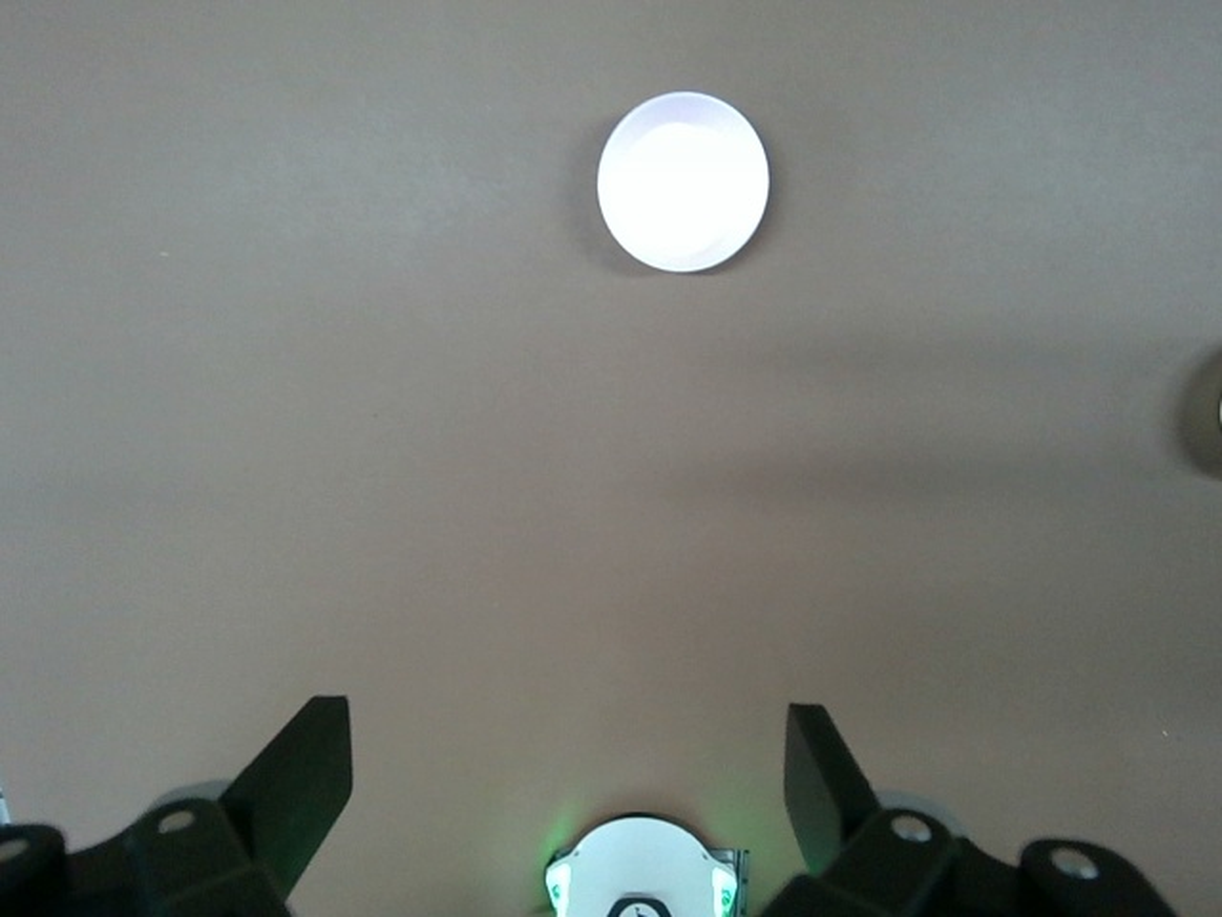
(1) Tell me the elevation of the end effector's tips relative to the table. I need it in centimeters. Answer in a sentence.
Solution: The tips are 45.6 cm up.
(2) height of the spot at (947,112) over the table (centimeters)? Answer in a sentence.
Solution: Its height is 0.0 cm.
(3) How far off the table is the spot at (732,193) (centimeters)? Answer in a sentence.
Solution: Its height is 1.7 cm.
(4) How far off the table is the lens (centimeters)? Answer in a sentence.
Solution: The camera is at 59.8 cm.
